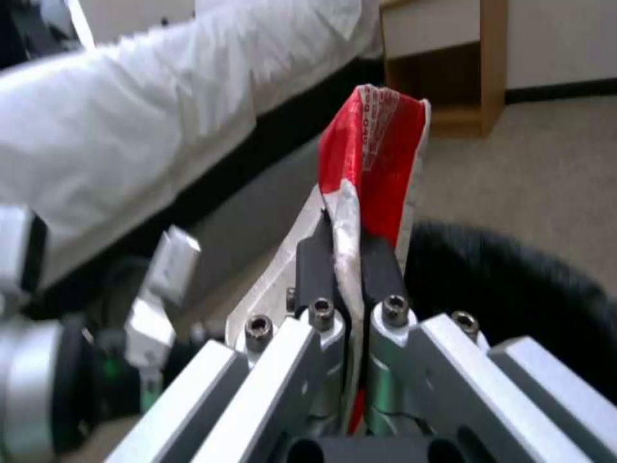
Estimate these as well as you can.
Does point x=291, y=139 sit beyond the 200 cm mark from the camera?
No
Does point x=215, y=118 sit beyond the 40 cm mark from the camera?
Yes
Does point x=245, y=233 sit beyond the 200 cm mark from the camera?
No
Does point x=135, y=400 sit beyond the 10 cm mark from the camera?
Yes
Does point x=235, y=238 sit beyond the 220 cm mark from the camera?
No
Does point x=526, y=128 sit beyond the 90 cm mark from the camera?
Yes
